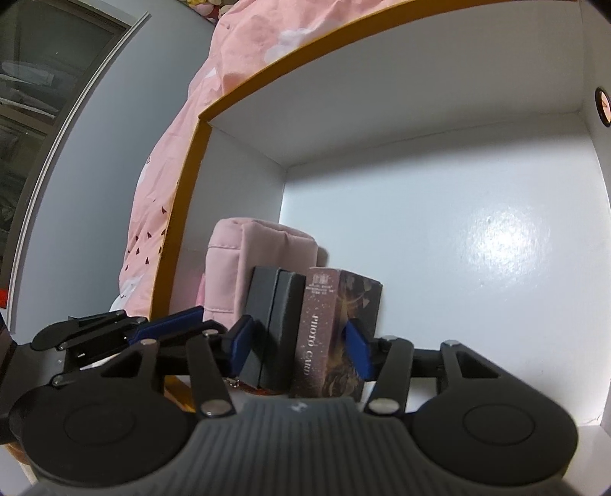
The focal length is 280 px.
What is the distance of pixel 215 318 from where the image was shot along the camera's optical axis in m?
0.174

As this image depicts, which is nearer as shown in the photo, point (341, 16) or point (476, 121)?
point (476, 121)

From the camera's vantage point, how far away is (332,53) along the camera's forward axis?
5.52 inches

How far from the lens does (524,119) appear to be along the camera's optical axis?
0.472ft

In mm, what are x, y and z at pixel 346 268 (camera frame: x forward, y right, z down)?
(224, 36, 9)

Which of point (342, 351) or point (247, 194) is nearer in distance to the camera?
point (342, 351)

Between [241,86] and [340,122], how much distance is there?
0.083 metres

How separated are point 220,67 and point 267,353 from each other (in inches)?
18.17

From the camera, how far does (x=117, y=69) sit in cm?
108.1

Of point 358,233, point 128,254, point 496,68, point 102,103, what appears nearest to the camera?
point 496,68

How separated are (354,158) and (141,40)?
1.820 m

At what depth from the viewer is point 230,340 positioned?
103 millimetres

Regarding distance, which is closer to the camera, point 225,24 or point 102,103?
point 225,24

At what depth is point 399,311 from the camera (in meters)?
0.187

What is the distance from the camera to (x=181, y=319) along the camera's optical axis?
18.1cm

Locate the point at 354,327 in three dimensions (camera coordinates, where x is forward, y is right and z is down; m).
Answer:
(0.122, 0.024, 0.031)

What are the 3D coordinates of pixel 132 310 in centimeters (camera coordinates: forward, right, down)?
(26.9, -18.4, 5.9)

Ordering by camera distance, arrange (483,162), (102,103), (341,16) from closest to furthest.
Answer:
(483,162) → (341,16) → (102,103)

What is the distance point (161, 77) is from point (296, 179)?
1629 millimetres

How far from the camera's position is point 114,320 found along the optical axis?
0.176 meters

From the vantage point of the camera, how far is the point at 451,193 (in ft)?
0.588

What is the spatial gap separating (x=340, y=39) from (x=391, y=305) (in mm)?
176

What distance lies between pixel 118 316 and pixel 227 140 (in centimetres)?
17.6
